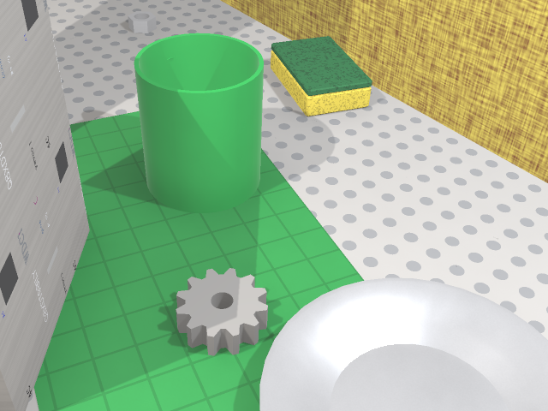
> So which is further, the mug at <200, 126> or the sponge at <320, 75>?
sponge
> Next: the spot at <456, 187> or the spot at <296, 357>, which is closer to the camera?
spot at <296, 357>
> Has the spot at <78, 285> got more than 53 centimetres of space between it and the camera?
no
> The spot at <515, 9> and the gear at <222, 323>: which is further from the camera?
spot at <515, 9>
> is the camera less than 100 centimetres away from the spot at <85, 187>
yes
